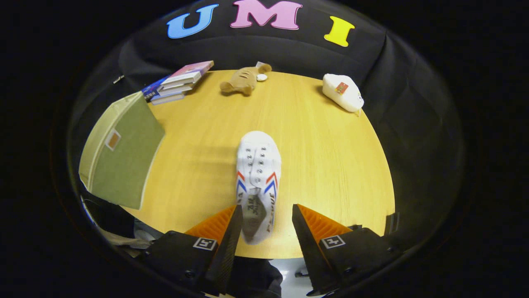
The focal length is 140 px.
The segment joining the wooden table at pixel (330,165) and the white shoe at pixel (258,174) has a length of 175 millimeters.
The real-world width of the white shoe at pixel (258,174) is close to 69 millimeters.
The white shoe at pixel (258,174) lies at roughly 224 millimeters from the camera.
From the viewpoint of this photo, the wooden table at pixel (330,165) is 293 millimeters away.
